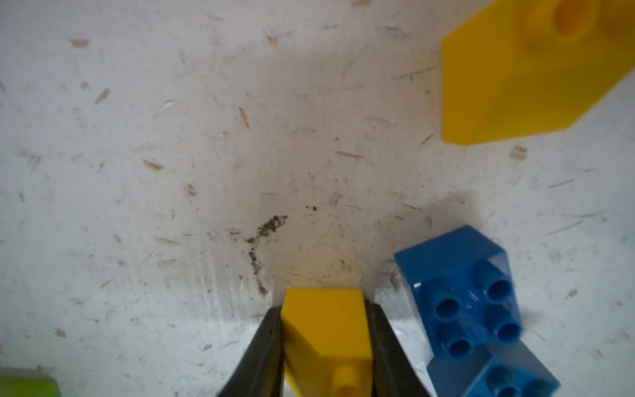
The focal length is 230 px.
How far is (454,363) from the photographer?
9.9 centimetres

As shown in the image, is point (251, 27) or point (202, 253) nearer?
point (251, 27)

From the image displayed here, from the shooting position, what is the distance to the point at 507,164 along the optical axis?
8.5cm

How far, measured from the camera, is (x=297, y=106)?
8.1cm

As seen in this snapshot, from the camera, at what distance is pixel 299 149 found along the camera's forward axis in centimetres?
8.5

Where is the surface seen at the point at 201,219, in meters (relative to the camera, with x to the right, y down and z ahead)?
(-0.046, 0.008, 0.091)

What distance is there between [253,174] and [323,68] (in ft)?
0.144

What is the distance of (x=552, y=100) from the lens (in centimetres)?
6.0

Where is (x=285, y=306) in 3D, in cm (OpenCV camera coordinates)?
(-1.2, 3.7, 8.5)

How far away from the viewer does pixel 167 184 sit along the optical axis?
0.087m

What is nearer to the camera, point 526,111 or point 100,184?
point 526,111

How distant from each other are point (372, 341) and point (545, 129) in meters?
0.080

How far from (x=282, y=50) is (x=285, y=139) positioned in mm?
28

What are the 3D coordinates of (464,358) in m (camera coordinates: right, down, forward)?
(0.050, 0.051, 0.078)

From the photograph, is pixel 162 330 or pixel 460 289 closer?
pixel 460 289

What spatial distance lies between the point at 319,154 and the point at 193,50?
54 mm

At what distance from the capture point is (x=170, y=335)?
0.105 meters

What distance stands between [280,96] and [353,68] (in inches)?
1.07

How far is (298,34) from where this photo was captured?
75 millimetres

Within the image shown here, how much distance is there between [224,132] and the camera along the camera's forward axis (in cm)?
8.3
